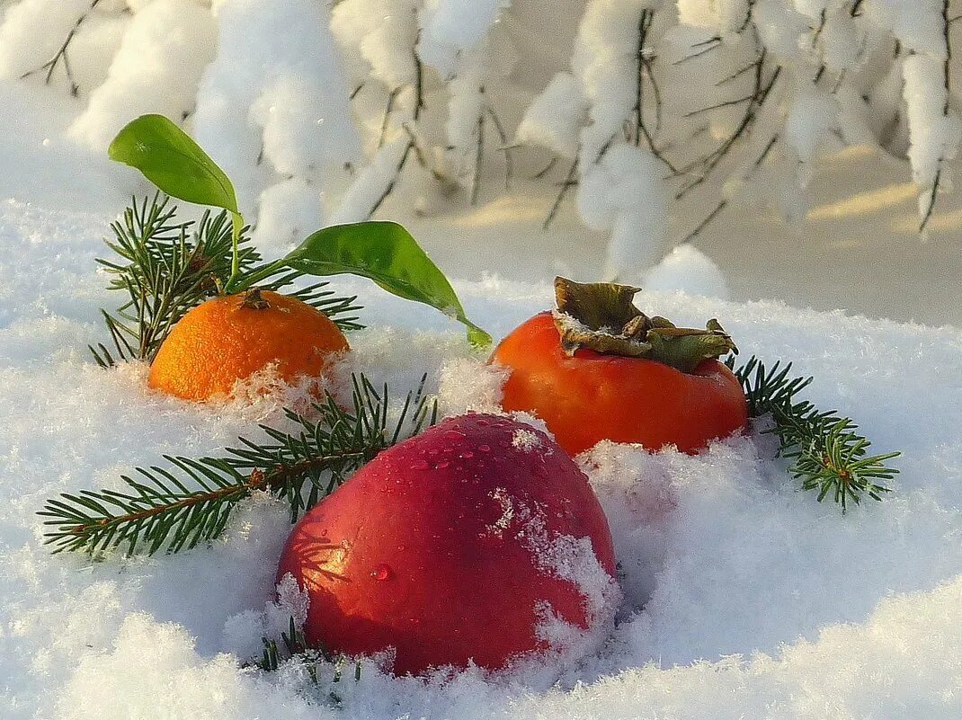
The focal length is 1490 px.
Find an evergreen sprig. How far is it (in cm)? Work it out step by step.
Pixel: (235, 475)
Endpoints: (47, 542), (434, 406)
Span in the image = sqrt((434 - 47)^2 + (542 - 406)^2) = 410 px
Actual span ≈ 10.8 cm
Depth = focal length * actual span / span in the image = 1490 * 10.8 / 410 = 39.2 cm
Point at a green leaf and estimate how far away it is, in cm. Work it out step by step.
Pixel: (383, 266)
Endpoints: (312, 235), (489, 335)
Span in the image = sqrt((489 - 312)^2 + (335 - 235)^2) = 203 px
Actual span ≈ 5.8 cm
Depth = focal length * actual span / span in the image = 1490 * 5.8 / 203 = 42.6 cm
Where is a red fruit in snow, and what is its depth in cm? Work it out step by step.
Pixel: (456, 549)
Endpoints: (280, 578), (606, 526)
Span in the image = sqrt((606 - 280)^2 + (578 - 526)^2) = 330 px
Actual span ≈ 7.9 cm
Depth = focal length * actual span / span in the image = 1490 * 7.9 / 330 = 35.7 cm
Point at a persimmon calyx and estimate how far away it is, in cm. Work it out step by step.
Pixel: (629, 327)
Endpoints: (558, 306), (737, 351)
Span in the image = sqrt((737 - 558)^2 + (351 - 306)^2) = 185 px
Actual span ≈ 5.2 cm
Depth = focal length * actual span / span in the image = 1490 * 5.2 / 185 = 41.9 cm
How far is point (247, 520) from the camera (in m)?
0.391
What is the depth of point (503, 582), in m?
0.354
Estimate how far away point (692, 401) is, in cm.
41.3
